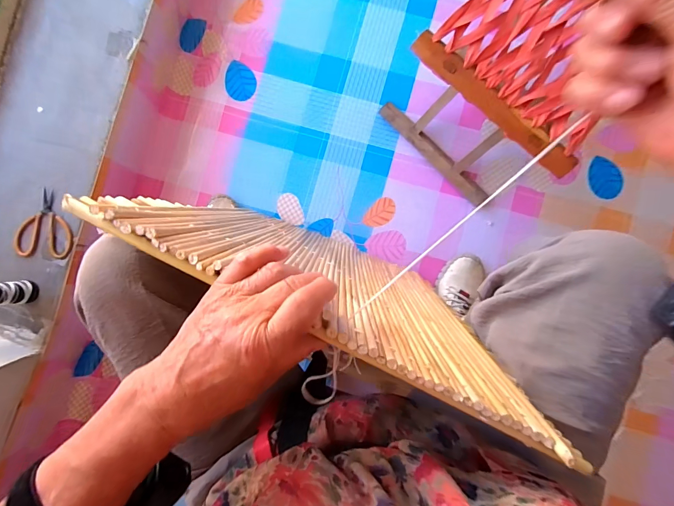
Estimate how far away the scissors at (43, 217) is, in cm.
60.8
